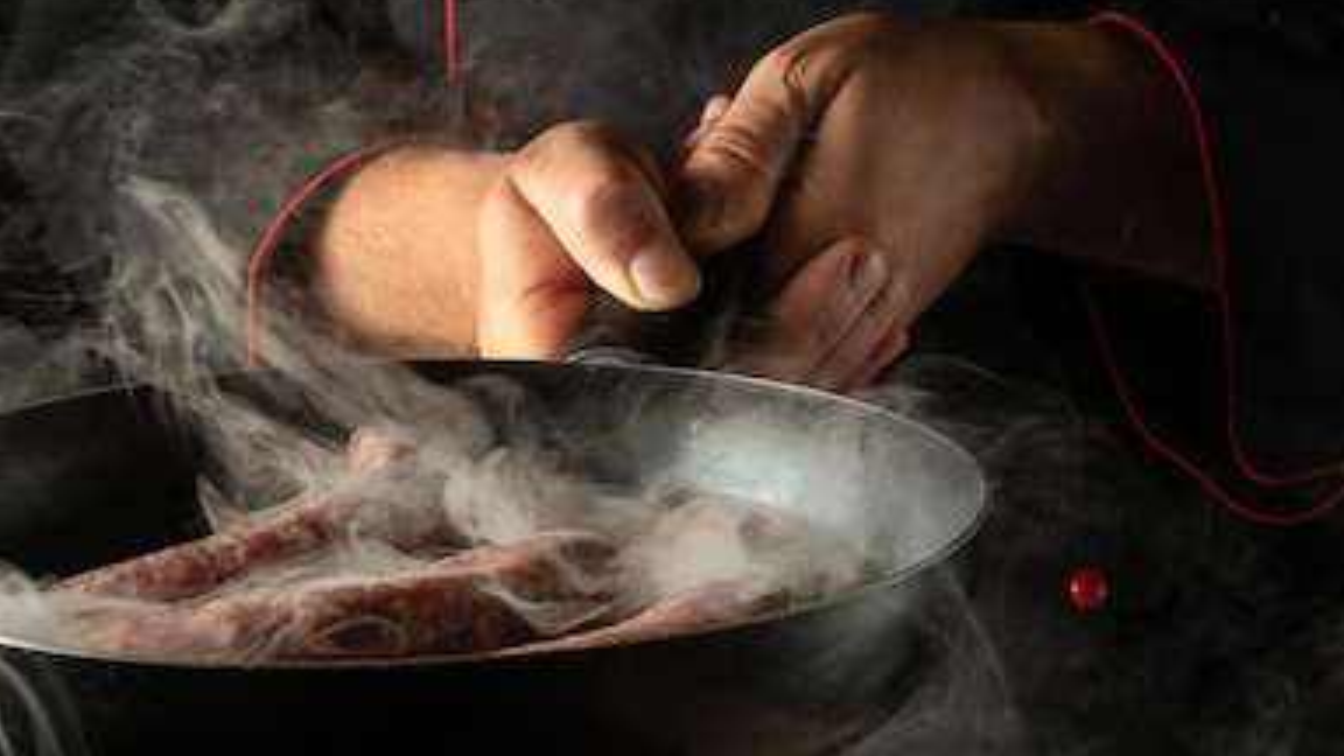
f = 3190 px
How far off is the sausage at (386, 610) from whoever took this picture? 77.1 cm
Any idea how far the frying pan at (432, 708) is from the sausage at (386, 610)? 9.8 cm
Camera-to-frying pan range? 67.6 cm
